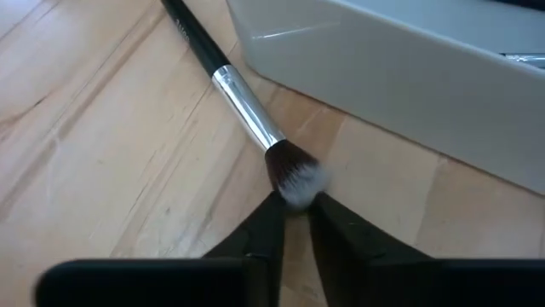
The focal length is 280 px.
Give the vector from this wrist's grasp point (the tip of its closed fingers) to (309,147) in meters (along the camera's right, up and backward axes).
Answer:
(0.005, 0.023, -0.012)

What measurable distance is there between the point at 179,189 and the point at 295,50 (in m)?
0.073

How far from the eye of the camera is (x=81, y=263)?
0.113 feet

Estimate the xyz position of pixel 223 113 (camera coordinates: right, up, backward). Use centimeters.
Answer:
(-2.4, 2.0, -12.8)

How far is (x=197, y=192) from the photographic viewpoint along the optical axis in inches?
4.51

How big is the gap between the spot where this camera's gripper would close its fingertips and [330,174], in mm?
19

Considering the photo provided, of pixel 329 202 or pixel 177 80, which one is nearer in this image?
pixel 329 202

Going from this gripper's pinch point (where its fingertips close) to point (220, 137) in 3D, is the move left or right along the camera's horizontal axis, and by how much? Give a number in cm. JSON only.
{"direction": "left", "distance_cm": 3.4}

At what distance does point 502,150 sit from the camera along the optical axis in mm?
100

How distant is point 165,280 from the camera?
3.5 centimetres

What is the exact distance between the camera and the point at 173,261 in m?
0.036

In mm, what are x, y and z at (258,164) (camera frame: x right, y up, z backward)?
(-7, -3, -119)

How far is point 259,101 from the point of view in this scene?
0.407 ft

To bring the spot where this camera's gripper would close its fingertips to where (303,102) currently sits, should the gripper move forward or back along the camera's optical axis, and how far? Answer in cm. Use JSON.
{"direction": "forward", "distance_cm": 2.1}

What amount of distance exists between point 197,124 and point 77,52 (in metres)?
0.080

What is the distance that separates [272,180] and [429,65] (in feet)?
0.215

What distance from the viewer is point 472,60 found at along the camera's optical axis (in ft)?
0.248

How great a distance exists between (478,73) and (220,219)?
9.9 cm

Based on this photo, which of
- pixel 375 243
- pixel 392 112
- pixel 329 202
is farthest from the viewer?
pixel 392 112

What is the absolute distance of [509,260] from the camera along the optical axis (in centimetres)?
3.6

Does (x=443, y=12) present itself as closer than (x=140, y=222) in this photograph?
No

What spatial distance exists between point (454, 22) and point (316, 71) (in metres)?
0.091

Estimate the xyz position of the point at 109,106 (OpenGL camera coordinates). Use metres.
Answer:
(-0.079, 0.024, -0.131)

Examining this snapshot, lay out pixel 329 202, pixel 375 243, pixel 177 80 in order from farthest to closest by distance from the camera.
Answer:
pixel 177 80, pixel 329 202, pixel 375 243

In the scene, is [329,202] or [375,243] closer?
[375,243]

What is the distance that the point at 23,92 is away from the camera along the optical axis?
0.134 m
